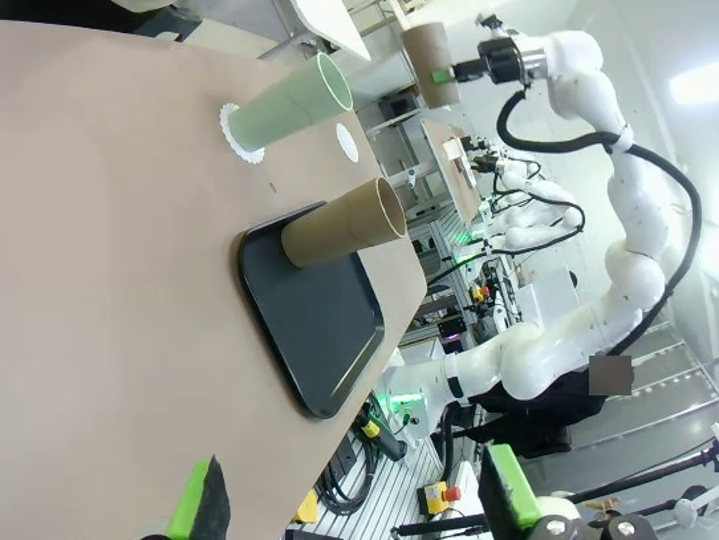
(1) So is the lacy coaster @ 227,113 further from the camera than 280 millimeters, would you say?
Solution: Yes.
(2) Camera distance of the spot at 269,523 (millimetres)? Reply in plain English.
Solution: Close to 449 millimeters.
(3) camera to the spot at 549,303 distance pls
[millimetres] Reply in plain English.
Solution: The camera is 2591 millimeters from the spot at 549,303.
